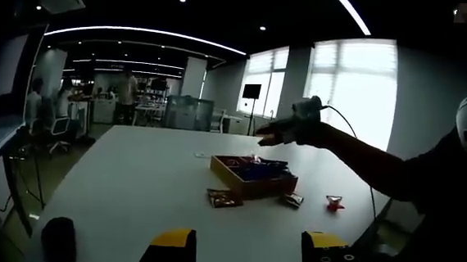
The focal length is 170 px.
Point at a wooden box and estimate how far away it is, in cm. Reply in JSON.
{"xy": [259, 188], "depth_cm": 42.9}
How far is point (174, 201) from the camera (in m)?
0.330
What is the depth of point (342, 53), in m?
2.286
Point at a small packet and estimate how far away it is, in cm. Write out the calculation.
Location: (221, 198)
Edges: (209, 197), (241, 200)
Span in pixels = sqrt((241 - 209)**2 + (200 - 197)**2) = 32 px
Physical span ~ 7.4 cm
Distance from the camera = focal length * physical span / span in pixels = 170 * 7.4 / 32 = 39.3 cm
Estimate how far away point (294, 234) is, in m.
0.301
